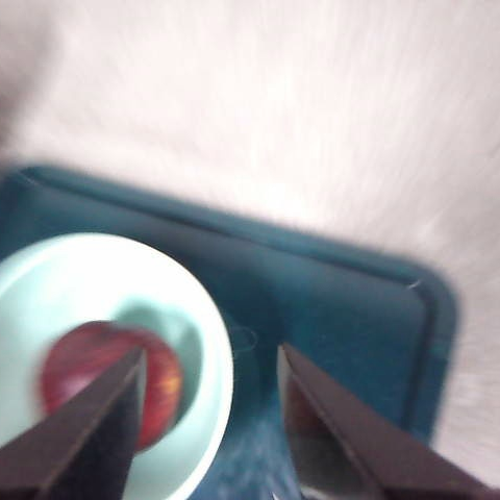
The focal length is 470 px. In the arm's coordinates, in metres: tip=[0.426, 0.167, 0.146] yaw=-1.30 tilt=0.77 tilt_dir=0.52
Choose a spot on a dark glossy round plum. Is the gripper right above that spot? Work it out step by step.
Dark glossy round plum: pixel (160, 388)
Spot straight below the gripper: (263, 395)
Gap right in the picture ~ -0.038 m
Gap up in the picture ~ -0.001 m
Picture right, in the arm's axes = (cos(yaw), sin(yaw)) = (cos(-1.30), sin(-1.30)) = (0.267, -0.964)
Picture up, in the arm's axes = (-sin(yaw), cos(yaw)) = (0.964, 0.267)
Move = gap right * picture right + gap up * picture up = -0.038 * (0.267, -0.964) + (-0.001) * (0.964, 0.267) = (-0.011, 0.036) m
New position = tip + move = (0.426, 0.167) + (-0.011, 0.036) = (0.415, 0.203) m
Distance to move = sqrt((-0.011)**2 + 0.036**2) = 0.038 m
Lined up (within 0.02 m)? 0.038 >= 0.02, so no
